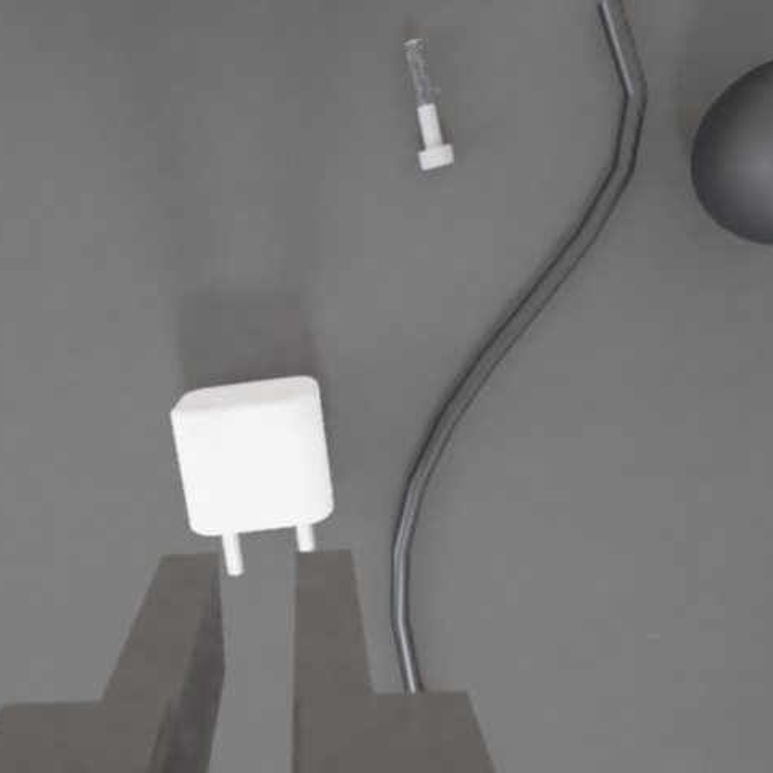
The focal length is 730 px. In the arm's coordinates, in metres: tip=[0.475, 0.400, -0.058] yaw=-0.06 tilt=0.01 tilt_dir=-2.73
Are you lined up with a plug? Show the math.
Plug: pixel (253, 461)
Where the gripper would land: (271, 526)
Error right in the image: about -0.004 m
Error up in the image: about 0.016 m
Image right, in the arm's axes = (cos(yaw), sin(yaw)) = (cos(-0.06), sin(-0.06)) = (0.998, -0.060)
Image up, in the arm's axes = (-sin(yaw), cos(yaw)) = (0.060, 0.998)
Move = error right * image right + error up * image up = -0.004 * (0.998, -0.060) + 0.016 * (0.060, 0.998) = (-0.003, 0.016) m
Goal = tip + move = (0.475, 0.400) + (-0.003, 0.016) = (0.472, 0.416) m
Length of the move = sqrt((-0.003)^2 + 0.016^2) = 0.016 m
Lined up (within 0.02 m)? 0.016 < 0.02, so yes
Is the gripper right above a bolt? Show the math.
Bolt: pixel (427, 110)
Where the gripper would land: (271, 526)
Error right in the image: about 0.038 m
Error up in the image: about 0.093 m
Image right, in the arm's axes = (cos(yaw), sin(yaw)) = (cos(-0.06), sin(-0.06)) = (0.998, -0.060)
Image up, in the arm's axes = (-sin(yaw), cos(yaw)) = (0.060, 0.998)
Move = error right * image right + error up * image up = 0.038 * (0.998, -0.060) + 0.093 * (0.060, 0.998) = (0.044, 0.091) m
Goal = tip + move = (0.475, 0.400) + (0.044, 0.091) = (0.519, 0.491) m
Length of the move = sqrt(0.044^2 + 0.091^2) = 0.101 m
Lined up (within 0.02 m)? 0.101 >= 0.02, so no
